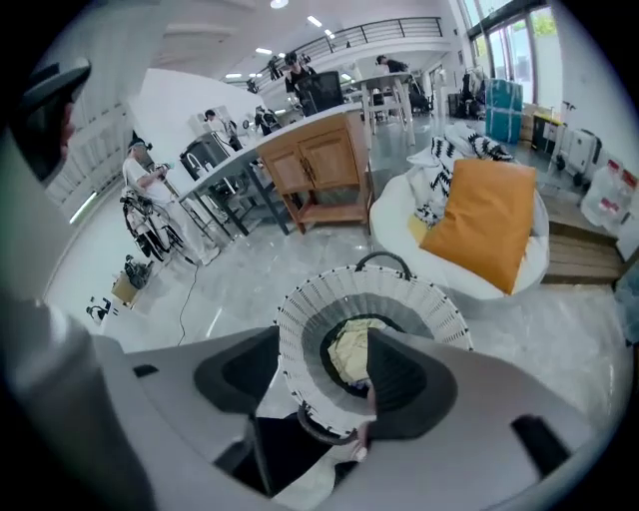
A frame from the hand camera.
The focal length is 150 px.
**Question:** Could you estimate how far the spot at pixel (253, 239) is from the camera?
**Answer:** The camera is separated from the spot at pixel (253, 239) by 163 cm.

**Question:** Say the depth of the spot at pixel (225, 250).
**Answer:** The z-distance from the camera to the spot at pixel (225, 250) is 174 cm.

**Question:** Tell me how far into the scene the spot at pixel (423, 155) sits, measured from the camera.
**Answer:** Looking through the camera, the spot at pixel (423, 155) is about 68 cm away.

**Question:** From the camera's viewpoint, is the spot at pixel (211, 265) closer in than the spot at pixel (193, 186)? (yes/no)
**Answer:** no

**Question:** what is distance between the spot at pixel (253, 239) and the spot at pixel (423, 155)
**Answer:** Measured point to point, the spot at pixel (253, 239) and the spot at pixel (423, 155) are 172 cm apart.

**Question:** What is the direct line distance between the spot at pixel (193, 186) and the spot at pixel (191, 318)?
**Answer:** The direct distance between the spot at pixel (193, 186) and the spot at pixel (191, 318) works out to 142 cm.

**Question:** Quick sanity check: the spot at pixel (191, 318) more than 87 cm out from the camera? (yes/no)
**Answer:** yes

